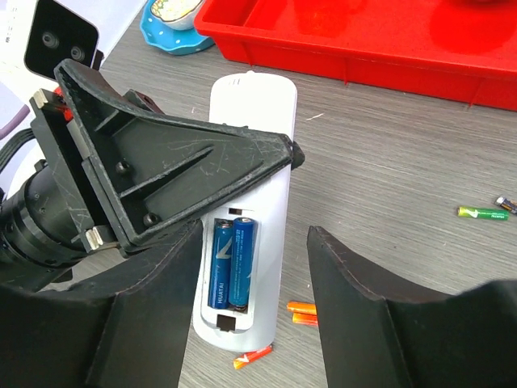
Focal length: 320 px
The axial distance from the jaws to the green battery at [498, 214] is 3.9 in.
The blue battery at [223, 229] lies roughly 0.6 in from the fingertips.
Lining my fingers up with the green battery at [498, 214] takes a sideways move of 9.2 in right.
